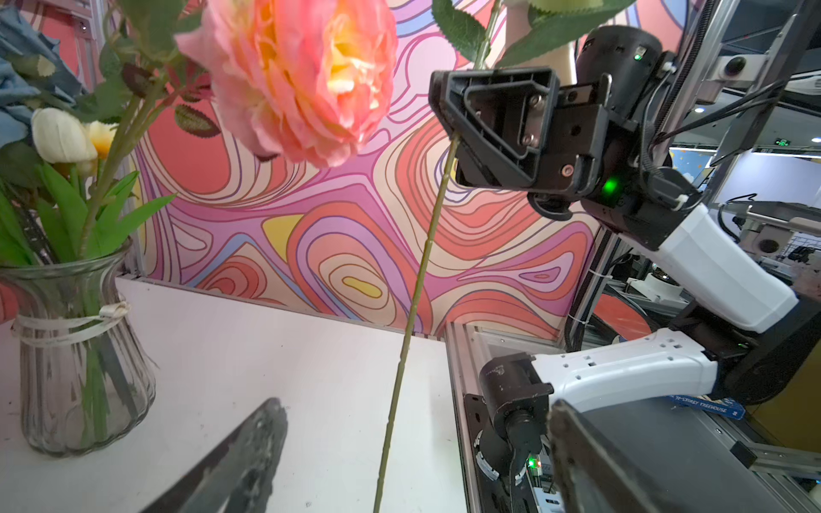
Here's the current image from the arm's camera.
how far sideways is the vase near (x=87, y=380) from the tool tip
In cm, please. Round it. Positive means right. -33
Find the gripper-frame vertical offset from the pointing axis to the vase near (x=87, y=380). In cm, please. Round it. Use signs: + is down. 15
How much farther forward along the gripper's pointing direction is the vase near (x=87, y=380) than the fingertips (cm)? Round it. 14
